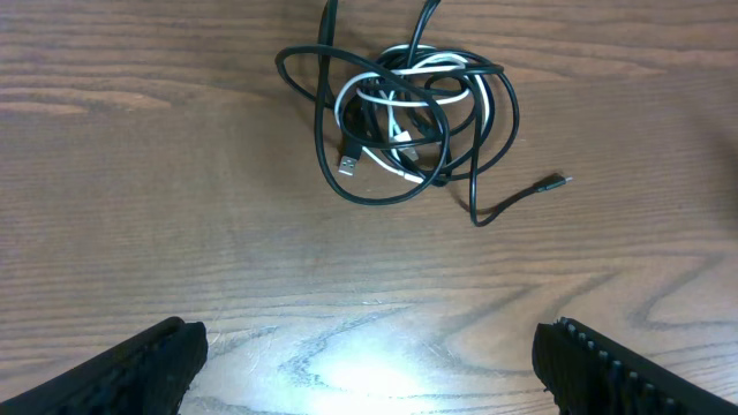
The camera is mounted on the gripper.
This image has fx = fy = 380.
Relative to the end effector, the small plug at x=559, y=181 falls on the right.
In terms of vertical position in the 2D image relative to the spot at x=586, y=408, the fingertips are further up.
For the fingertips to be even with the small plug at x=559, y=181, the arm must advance 230 mm.
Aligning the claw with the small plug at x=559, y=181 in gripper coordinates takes 163 mm right and 49 mm down.
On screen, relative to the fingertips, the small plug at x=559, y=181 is higher.
